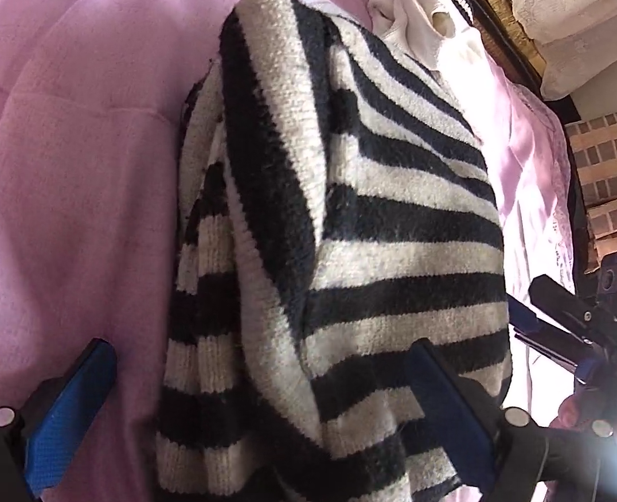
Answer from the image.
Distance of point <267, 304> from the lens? 7.6 centimetres
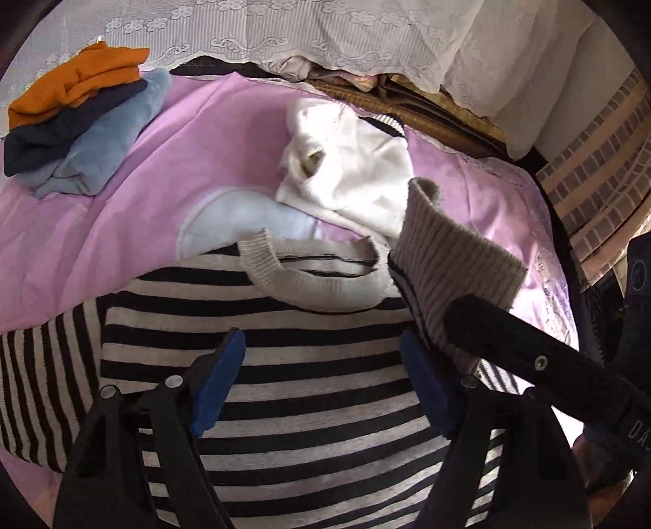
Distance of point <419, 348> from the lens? 9.6 centimetres
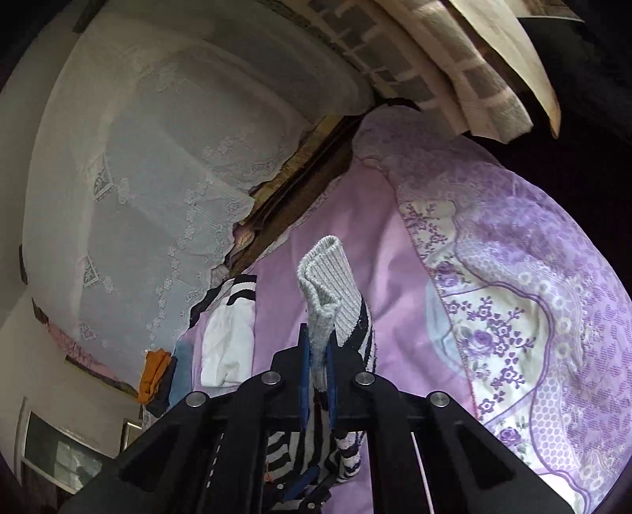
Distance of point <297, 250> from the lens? 47.7 centimetres
